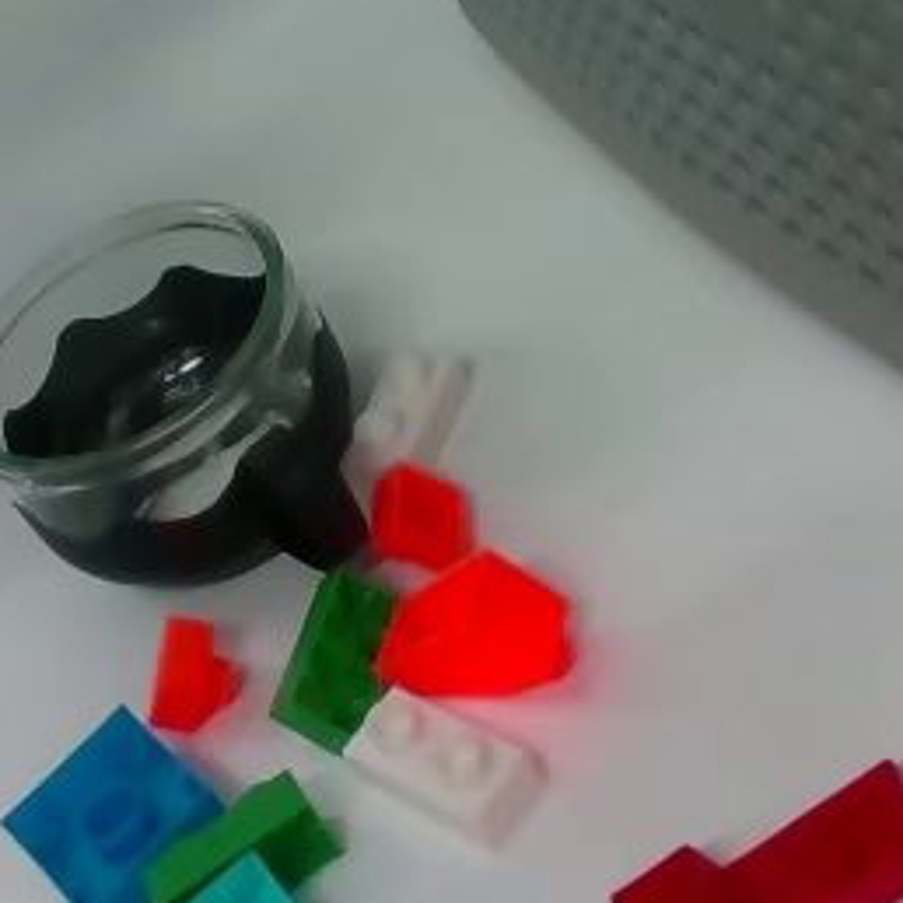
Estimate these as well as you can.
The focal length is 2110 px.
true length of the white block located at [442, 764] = 0.03 m
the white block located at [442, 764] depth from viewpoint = 0.37 m
